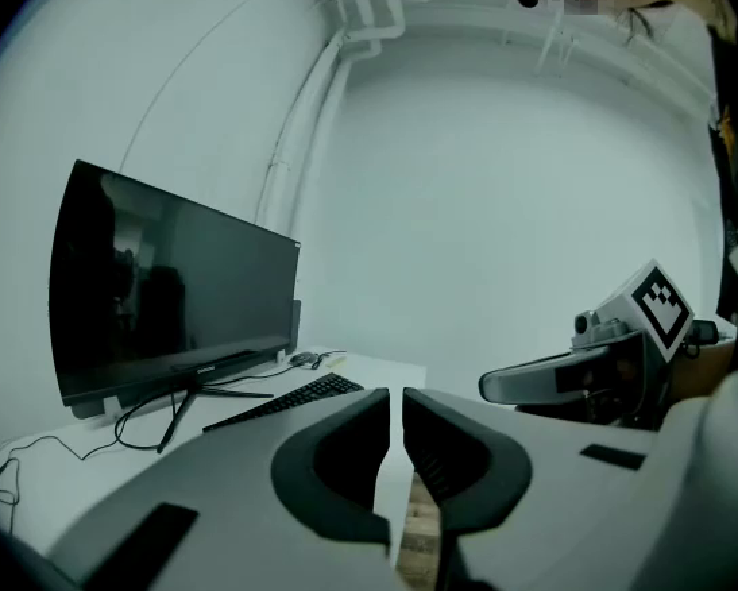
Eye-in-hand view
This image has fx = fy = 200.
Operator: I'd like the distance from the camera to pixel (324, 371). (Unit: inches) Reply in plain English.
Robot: Pixel (324, 371) appears at a camera distance of 30.8 inches.
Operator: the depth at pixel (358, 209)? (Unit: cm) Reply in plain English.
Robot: Looking through the camera, pixel (358, 209) is about 108.4 centimetres away.
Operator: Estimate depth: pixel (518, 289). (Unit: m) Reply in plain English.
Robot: Pixel (518, 289) lies at roughly 0.829 metres from the camera.
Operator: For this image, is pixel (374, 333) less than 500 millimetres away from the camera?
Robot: no
